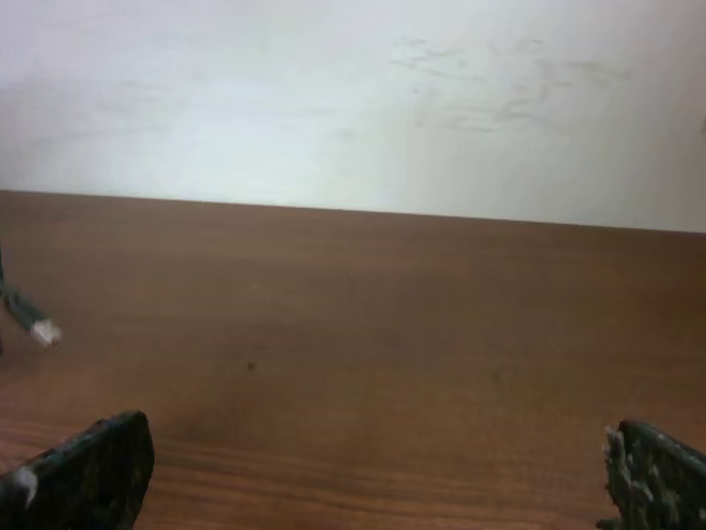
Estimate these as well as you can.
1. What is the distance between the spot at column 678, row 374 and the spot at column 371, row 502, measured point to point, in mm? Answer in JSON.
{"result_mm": 263}
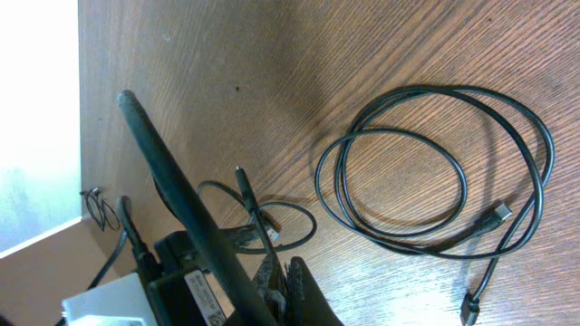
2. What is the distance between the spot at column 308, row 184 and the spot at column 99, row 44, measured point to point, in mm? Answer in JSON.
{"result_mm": 395}
